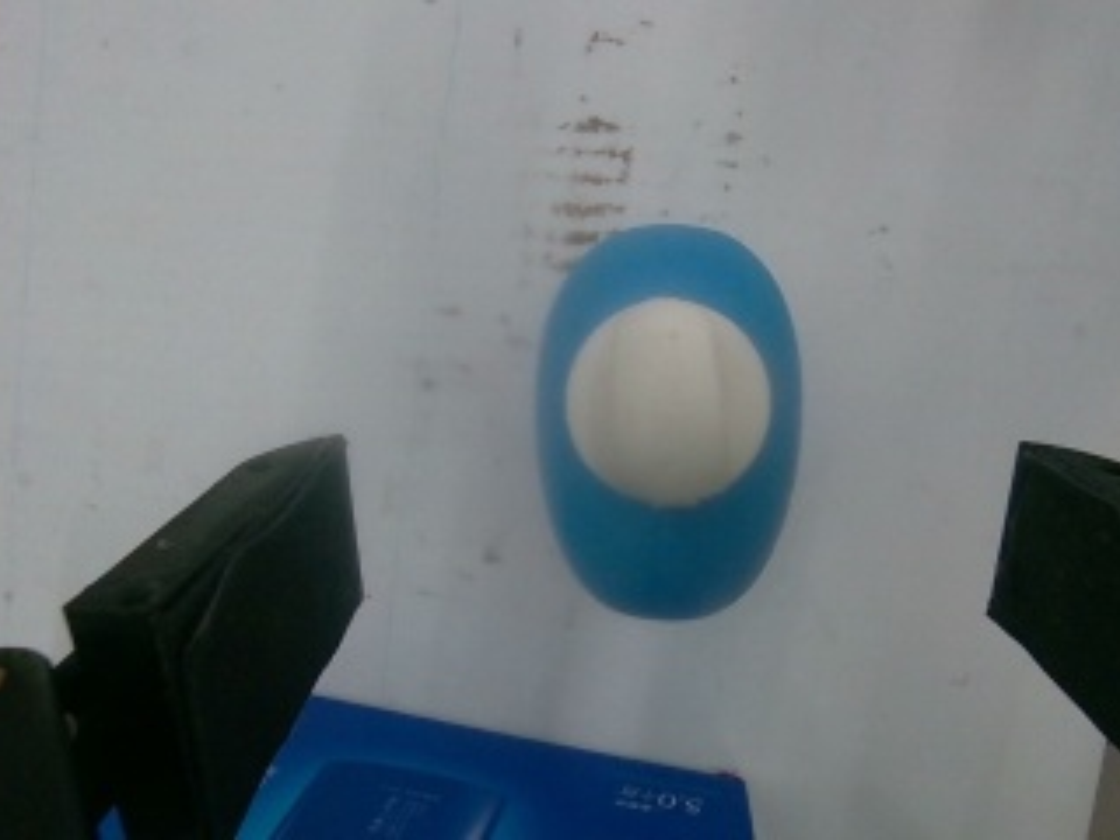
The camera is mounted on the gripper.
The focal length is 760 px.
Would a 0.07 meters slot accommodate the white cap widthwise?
Yes
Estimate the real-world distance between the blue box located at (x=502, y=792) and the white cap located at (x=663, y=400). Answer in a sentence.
The vector from the blue box to the white cap has a length of 0.218 meters.
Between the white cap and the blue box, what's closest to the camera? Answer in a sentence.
Of the blue box and the white cap, the one nearer the lens is the white cap.
